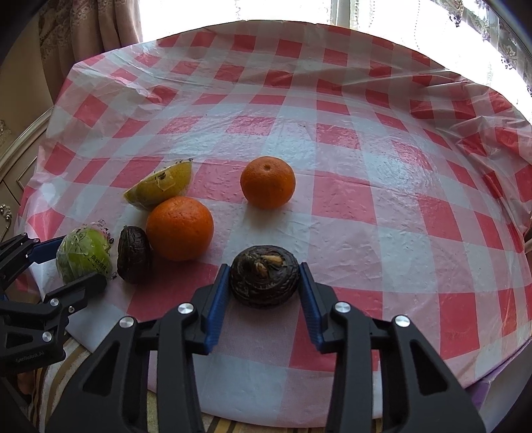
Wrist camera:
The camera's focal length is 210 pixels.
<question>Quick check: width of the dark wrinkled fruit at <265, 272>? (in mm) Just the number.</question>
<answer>38</answer>
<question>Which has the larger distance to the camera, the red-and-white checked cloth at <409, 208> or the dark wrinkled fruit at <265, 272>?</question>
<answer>red-and-white checked cloth</answer>
